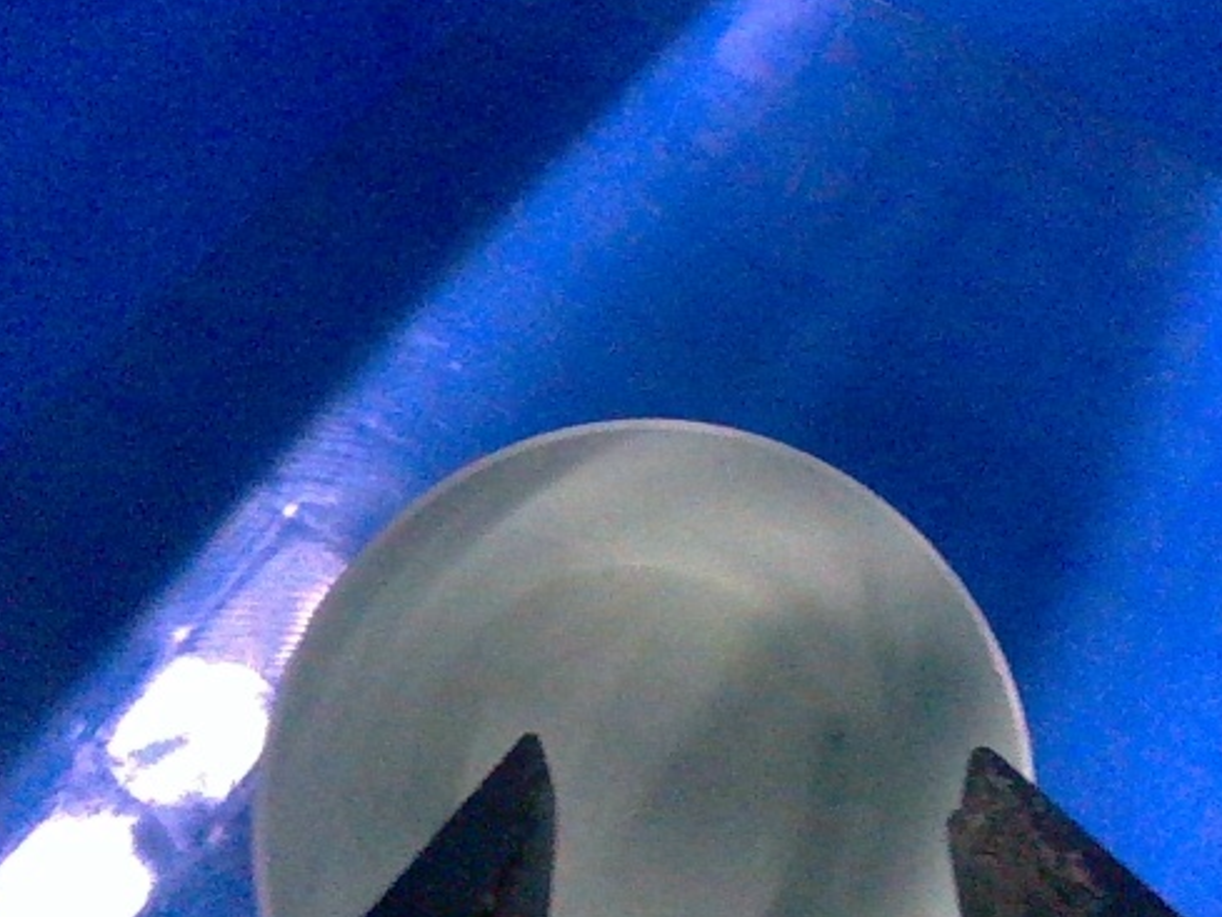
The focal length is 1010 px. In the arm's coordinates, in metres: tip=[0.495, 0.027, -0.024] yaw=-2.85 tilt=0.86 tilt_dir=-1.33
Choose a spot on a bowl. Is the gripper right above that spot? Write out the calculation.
Bowl: at (623, 750)
Spot straight below the gripper: (689, 827)
Error right in the image ≈ -0.013 m
Error up in the image ≈ 0.014 m
Image right, in the arm's axes = (cos(yaw), sin(yaw)) = (cos(-2.85), sin(-2.85)) = (-0.958, -0.287)
Image up, in the arm's axes = (-sin(yaw), cos(yaw)) = (0.287, -0.958)
Move = error right × image right + error up × image up = -0.013 × (-0.958, -0.287) + 0.014 × (0.287, -0.958) = (0.016, -0.010) m
Goal = tip + move = (0.495, 0.027) + (0.016, -0.010) = (0.511, 0.017) m
Length of the move = √(0.016² + (-0.010)²) = 0.019 m
Lined up (within 0.02 m)? 0.019 < 0.02, so yes
